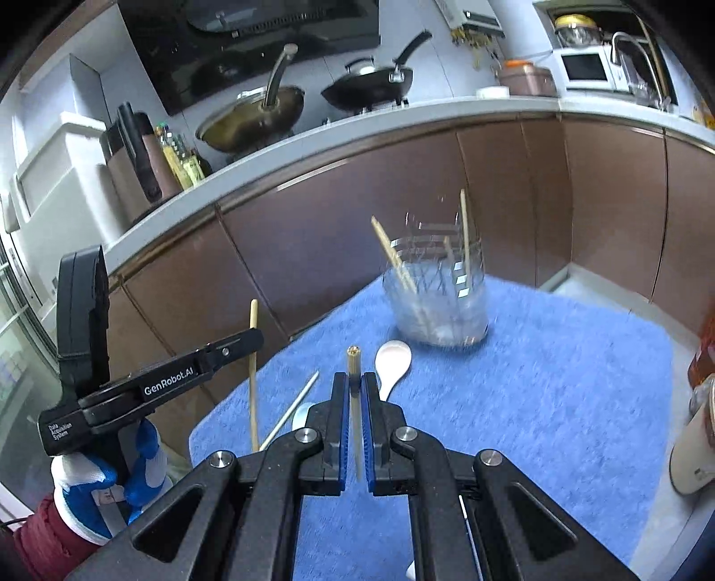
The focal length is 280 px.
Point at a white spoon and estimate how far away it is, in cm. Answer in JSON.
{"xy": [391, 362], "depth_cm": 37.6}
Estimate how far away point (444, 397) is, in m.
0.32
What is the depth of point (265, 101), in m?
0.49
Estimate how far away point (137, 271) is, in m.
0.42
